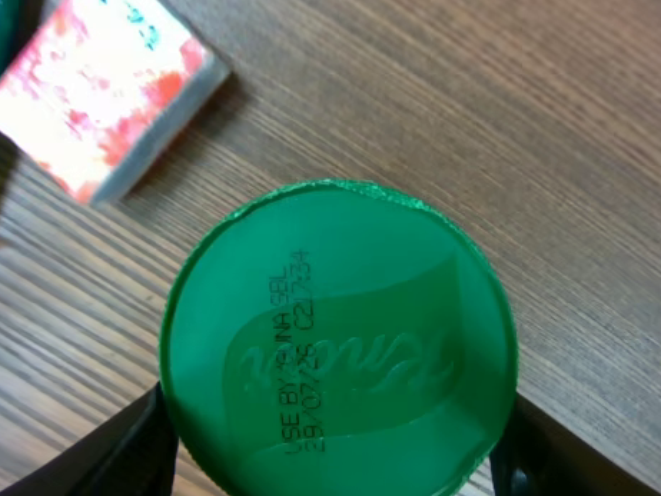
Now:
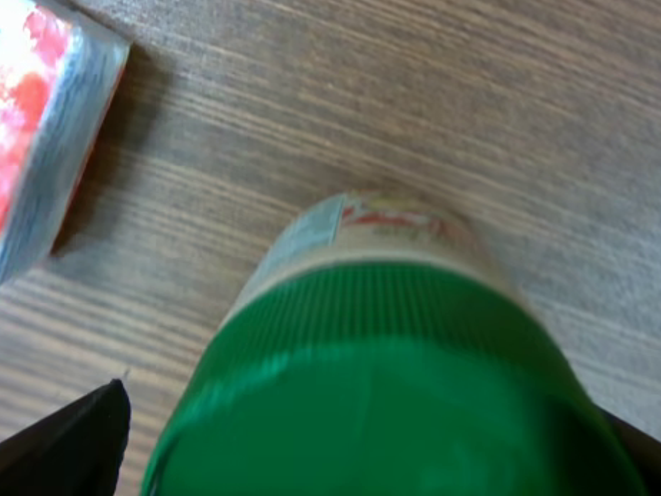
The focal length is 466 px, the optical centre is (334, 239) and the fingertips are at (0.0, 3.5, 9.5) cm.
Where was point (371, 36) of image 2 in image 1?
[384, 105]
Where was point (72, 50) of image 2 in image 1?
[204, 66]
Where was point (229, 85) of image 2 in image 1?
[286, 112]
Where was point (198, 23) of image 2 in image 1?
[277, 69]
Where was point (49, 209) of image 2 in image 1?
[142, 161]
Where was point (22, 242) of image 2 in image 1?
[121, 178]
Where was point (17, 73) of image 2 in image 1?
[166, 70]
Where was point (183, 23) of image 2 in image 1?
[267, 67]
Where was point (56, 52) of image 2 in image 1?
[195, 64]
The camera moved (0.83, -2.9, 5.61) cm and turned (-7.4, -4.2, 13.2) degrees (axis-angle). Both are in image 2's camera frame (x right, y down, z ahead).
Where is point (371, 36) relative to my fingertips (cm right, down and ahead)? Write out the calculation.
In image 1: (384, 105)
Lens distortion: small
Without the rotation = (384, 105) rotated by (7.4, 4.2, -13.2) degrees = (381, 23)
Disparity in y = 23 − 36 = -13 px
Pixels from centre = 23 − 239 = -216 px
Depth = (focal length × move down − pixels from centre × move ahead) / disparity = (466 × (-2.9) − (-216) × 5.61) / (-13) = (-1351.4 − (-1211.76)) / (-13) = -139.64 / (-13) = 10.7 cm
Right of the camera = (x − centre x) × depth / focal length = (371 − 334) × 10.7 / 466 = 0.8 cm
Down from the camera = (y − centre y) × depth / focal length = (36 − 239) × 10.7 / 466 = -4.7 cm
From the fingertips = (right, down, depth) − fingertips = (0.8, -4.7, 10.7) − (0.0, 3.5, 9.5) = (0.8, -8.2, 1.2) cm
Between the fingers? no
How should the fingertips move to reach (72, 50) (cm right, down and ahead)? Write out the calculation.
In image 1: (204, 66)
Lens distortion: small
Without the rotation = (204, 66) rotated by (7.4, 4.2, -13.2) degrees = (190, 31)
Disparity in x = 190 − 72 = 118 px
Pixels from centre = 190 − 334 = -144 px
Depth = (focal length × move right − pixels from centre × move ahead) / disparity = (466 × 0.83 − (-144) × 5.61) / 118 = (386.78 − (-807.84)) / 118 = 1194.62 / 118 = 10.1 cm
Right of the camera = (x − centre x) × depth / focal length = (72 − 334) × 10.1 / 466 = -5.7 cm
Down from the camera = (y − centre y) × depth / focal length = (50 − 239) × 10.1 / 466 = -4.1 cm
From the fingertips = (right, down, depth) − fingertips = (-5.7, -4.1, 10.1) − (0.0, 3.5, 9.5) = (-5.7, -7.6, 0.6) cm
Between the fingers? no
